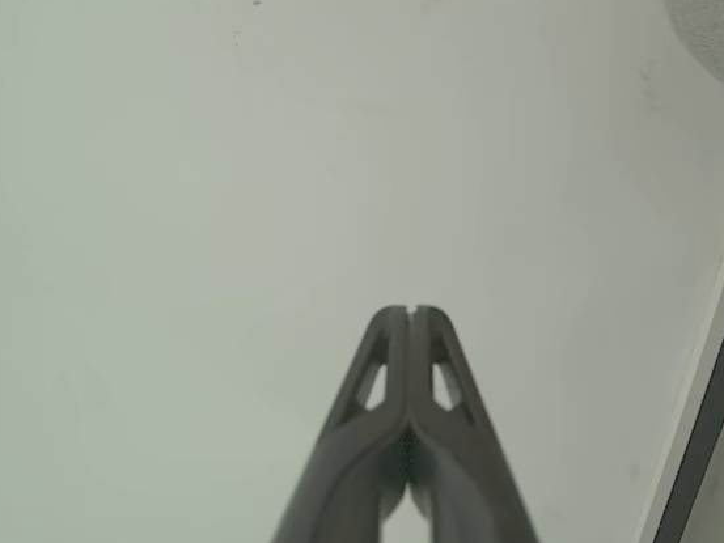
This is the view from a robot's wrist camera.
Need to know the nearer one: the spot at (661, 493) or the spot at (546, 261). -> The spot at (546, 261).
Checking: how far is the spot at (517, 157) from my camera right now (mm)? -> About 642 mm.
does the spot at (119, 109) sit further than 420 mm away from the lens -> Yes.
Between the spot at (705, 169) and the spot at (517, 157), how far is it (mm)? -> About 203 mm.
